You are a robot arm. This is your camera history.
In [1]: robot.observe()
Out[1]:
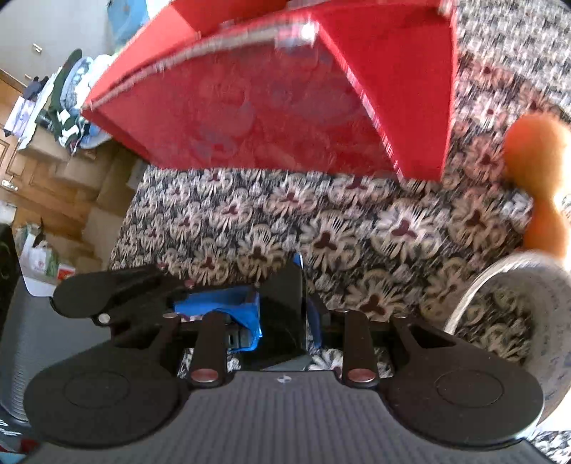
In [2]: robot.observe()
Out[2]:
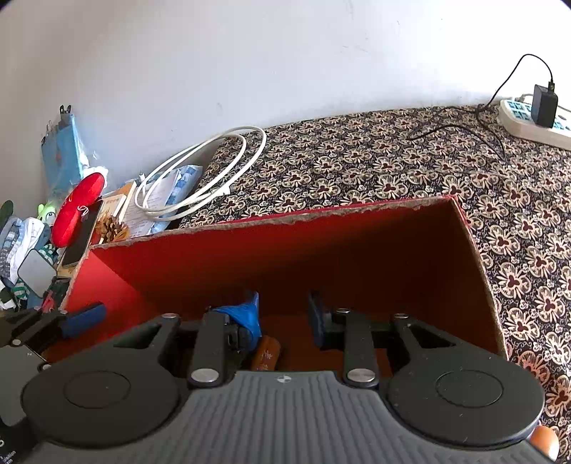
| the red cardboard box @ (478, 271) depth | 96 mm |
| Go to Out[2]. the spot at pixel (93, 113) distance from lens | 496 mm |
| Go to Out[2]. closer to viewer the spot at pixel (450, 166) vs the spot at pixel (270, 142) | the spot at pixel (450, 166) |
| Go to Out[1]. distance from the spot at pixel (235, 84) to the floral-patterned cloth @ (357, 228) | 114 mm |
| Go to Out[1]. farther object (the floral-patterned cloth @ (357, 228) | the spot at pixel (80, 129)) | the spot at pixel (80, 129) |
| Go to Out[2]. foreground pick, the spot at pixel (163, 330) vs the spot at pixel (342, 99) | the spot at pixel (163, 330) |
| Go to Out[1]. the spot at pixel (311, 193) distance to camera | 192 mm |
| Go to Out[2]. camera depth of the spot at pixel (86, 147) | 538 mm |
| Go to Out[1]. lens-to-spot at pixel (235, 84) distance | 116 mm |
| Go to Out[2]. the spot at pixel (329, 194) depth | 338 mm |
